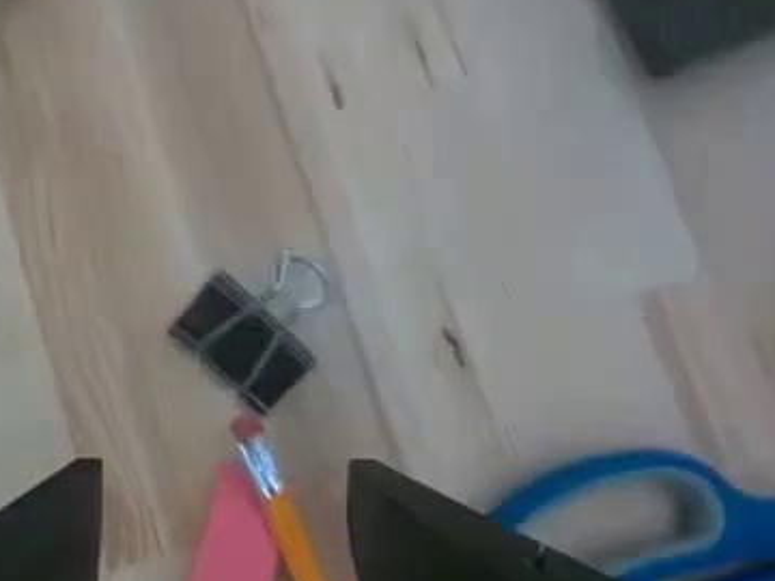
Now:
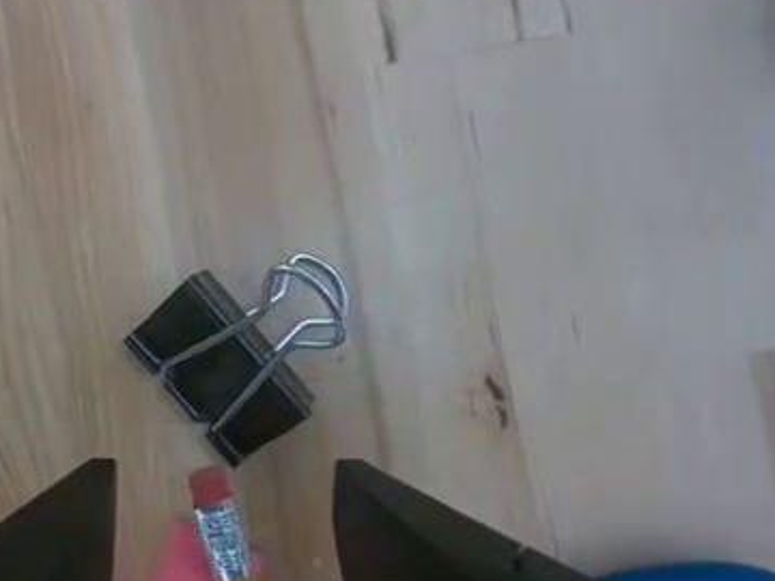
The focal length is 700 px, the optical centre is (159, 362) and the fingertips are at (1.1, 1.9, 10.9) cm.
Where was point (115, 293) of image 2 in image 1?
[155, 297]
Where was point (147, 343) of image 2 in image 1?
[186, 329]
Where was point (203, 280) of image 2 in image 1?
[222, 278]
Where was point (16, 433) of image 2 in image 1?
[91, 410]
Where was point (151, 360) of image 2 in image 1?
[190, 341]
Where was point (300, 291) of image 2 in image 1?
[295, 279]
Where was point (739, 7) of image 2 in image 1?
[584, 47]
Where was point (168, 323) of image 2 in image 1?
[199, 314]
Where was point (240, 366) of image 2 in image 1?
[256, 338]
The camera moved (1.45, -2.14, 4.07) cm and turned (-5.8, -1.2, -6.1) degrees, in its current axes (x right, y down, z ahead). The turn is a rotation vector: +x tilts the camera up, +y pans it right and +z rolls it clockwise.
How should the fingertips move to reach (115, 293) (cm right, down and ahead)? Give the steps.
Match in image 1: (155, 297)
Lens distortion: small
With the camera's turn undone = (155, 297) rotated by (5.8, 1.2, 6.1) degrees = (181, 225)
Parallax in y = 225 - 293 = -68 px
Pixels from centre = 225 - 362 = -137 px
Depth = (focal length · move down - pixels from centre · move ahead) / parallax = (700 · (-2.14) - (-137) · 4.07) / (-68) = (-1498 - (-557.59)) / (-68) = -940.41 / (-68) = 13.8 cm
Right of the camera = (x - centre x) · depth / focal length = (115 - 159) · 13.8 / 700 = -0.9 cm
Down from the camera = (y - centre y) · depth / focal length = (293 - 362) · 13.8 / 700 = -1.4 cm
From the fingertips = (right, down, depth) - fingertips = (-0.9, -1.4, 13.8) - (1.1, 1.9, 10.9) = (-2.0, -3.3, 2.9) cm
Between the fingers? no
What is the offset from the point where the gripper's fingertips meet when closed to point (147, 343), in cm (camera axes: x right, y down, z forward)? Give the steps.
Match in image 1: (186, 329)
Lens distortion: small
With the camera's turn undone = (186, 329) rotated by (5.8, 1.2, 6.1) degrees = (208, 261)
Parallax in y = 261 - 343 = -82 px
Pixels from centre = 261 - 362 = -101 px
Depth = (focal length · move down - pixels from centre · move ahead) / parallax = (700 · (-2.14) - (-101) · 4.07) / (-82) = (-1498 - (-411.07)) / (-82) = -1086.93 / (-82) = 13.3 cm
Right of the camera = (x - centre x) · depth / focal length = (147 - 159) · 13.3 / 700 = -0.2 cm
Down from the camera = (y - centre y) · depth / focal length = (343 - 362) · 13.3 / 700 = -0.4 cm
From the fingertips = (right, down, depth) - fingertips = (-0.2, -0.4, 13.3) - (1.1, 1.9, 10.9) = (-1.3, -2.3, 2.4) cm
Between the fingers? no
